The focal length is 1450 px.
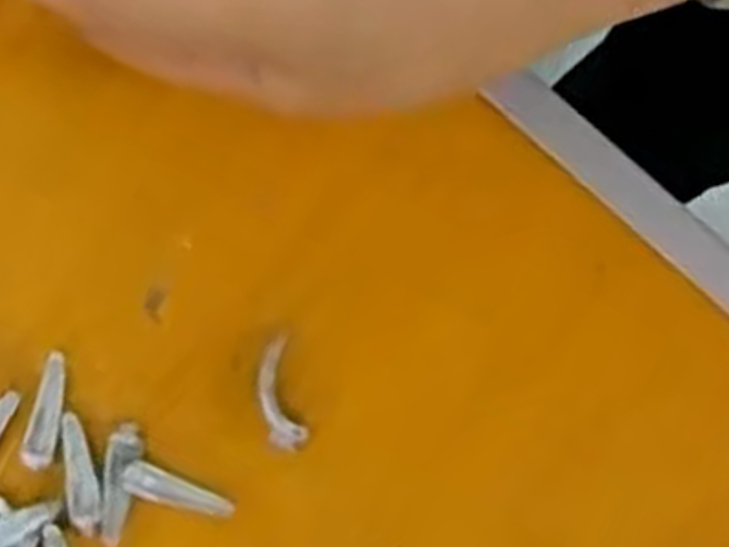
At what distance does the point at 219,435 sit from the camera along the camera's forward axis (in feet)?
0.845

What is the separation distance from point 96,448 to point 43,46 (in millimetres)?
76

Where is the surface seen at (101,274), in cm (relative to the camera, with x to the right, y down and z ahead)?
(-4.7, 0.0, 25.9)

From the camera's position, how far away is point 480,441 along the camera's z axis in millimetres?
264

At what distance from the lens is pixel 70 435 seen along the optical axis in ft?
0.820

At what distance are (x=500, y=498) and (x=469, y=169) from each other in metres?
0.059

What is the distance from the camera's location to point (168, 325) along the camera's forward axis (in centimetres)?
25.9

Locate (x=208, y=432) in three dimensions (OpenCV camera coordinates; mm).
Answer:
(-28, 28, 258)

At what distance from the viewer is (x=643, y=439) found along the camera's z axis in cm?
26.6

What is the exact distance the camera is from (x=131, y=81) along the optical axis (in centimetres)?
26.6

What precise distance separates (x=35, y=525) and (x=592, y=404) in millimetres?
100

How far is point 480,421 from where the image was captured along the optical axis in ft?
0.868

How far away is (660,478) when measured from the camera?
26.6 centimetres

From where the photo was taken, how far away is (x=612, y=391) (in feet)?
0.876

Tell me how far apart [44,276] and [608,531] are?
0.357 feet

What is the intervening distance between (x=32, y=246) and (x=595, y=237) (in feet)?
0.334

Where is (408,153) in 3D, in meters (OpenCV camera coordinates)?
(0.008, -0.022, 0.268)

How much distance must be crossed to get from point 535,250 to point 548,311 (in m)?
0.011
